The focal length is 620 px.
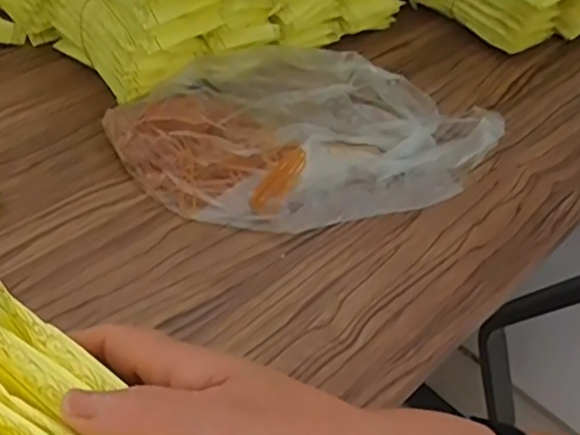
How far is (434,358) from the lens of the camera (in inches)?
17.01

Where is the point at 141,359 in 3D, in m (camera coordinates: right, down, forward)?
(-0.065, 0.062, 0.270)

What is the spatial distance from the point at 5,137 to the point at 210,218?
22.0 centimetres

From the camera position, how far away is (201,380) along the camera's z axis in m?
0.252

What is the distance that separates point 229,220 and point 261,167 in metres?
0.055

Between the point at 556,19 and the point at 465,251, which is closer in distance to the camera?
the point at 465,251

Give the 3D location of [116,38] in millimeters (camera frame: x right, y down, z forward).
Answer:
(-155, -159, 553)

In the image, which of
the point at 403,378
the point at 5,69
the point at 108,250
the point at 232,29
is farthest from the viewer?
the point at 5,69

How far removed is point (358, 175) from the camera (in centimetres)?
50.0

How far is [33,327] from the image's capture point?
10.21 inches

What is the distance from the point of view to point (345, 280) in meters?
0.471

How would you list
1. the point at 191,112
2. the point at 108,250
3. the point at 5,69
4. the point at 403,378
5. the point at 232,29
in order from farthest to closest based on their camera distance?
the point at 5,69 > the point at 232,29 > the point at 191,112 > the point at 108,250 > the point at 403,378

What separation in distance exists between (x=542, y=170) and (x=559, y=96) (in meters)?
0.124

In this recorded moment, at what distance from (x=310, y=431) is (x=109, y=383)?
85mm

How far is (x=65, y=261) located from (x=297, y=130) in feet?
0.703

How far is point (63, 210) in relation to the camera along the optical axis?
503 mm

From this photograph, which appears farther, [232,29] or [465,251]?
[232,29]

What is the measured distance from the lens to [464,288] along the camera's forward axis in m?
0.469

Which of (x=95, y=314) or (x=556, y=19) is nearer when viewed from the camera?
(x=95, y=314)

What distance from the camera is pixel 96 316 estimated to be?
16.90 inches

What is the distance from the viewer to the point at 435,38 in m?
0.747

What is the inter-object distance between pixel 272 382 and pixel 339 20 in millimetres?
524

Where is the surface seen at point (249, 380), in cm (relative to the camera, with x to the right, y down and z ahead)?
(-1.7, 6.6, 25.3)
